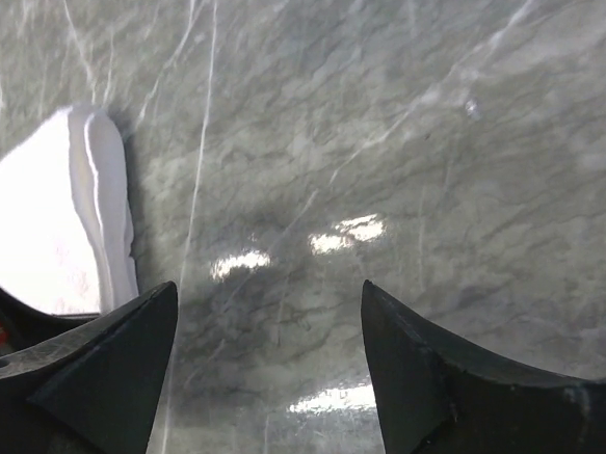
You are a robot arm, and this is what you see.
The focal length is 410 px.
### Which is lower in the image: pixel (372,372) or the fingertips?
pixel (372,372)

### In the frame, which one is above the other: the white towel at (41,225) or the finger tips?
the white towel at (41,225)

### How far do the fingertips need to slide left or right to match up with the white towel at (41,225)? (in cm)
left: 18.0

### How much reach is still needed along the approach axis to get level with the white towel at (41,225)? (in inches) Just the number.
5.0

